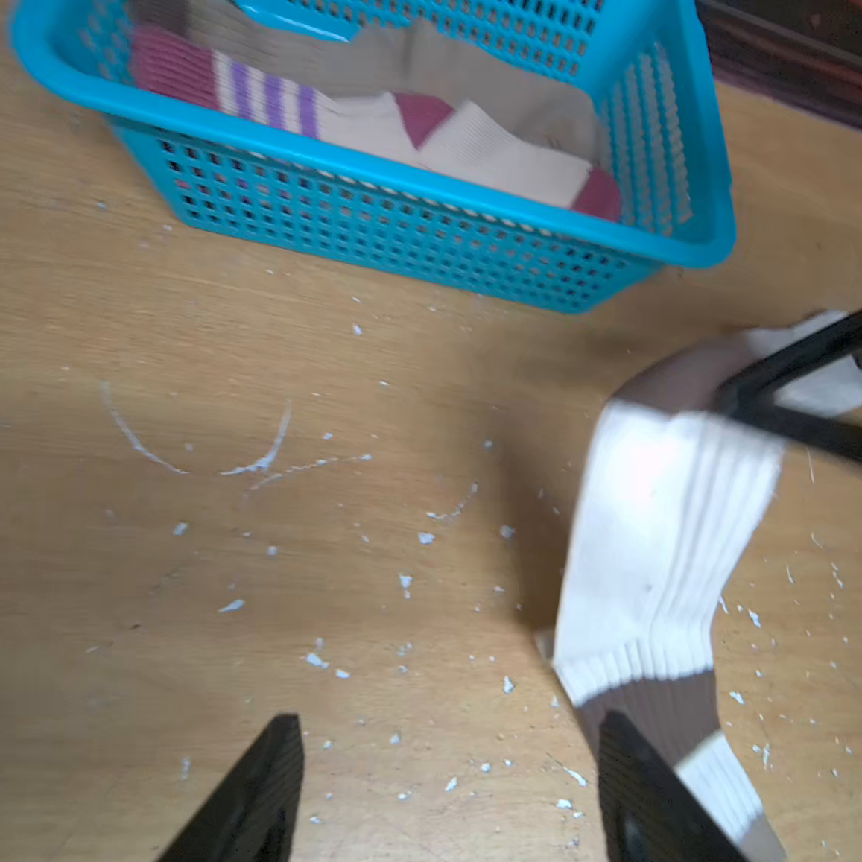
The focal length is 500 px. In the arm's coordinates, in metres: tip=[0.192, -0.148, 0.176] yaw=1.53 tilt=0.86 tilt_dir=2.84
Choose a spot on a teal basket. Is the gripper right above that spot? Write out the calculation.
Teal basket: pixel (250, 181)
Spot straight below the gripper: (335, 678)
Error right in the picture ≈ -0.063 m
Error up in the picture ≈ 0.221 m
Picture right, in the arm's axes = (cos(yaw), sin(yaw)) = (cos(1.53), sin(1.53)) = (0.041, 0.999)
Picture up, in the arm's axes = (-sin(yaw), cos(yaw)) = (-0.999, 0.041)
Move = error right × picture right + error up × picture up = -0.063 × (0.041, 0.999) + 0.221 × (-0.999, 0.041) = (-0.223, -0.054) m
Target = tip + move = (0.192, -0.148) + (-0.223, -0.054) = (-0.031, -0.202) m
Length of the move = √((-0.223)² + (-0.054)²) = 0.229 m
Lined up (within 0.02 m)? 0.229 ≥ 0.02, so no
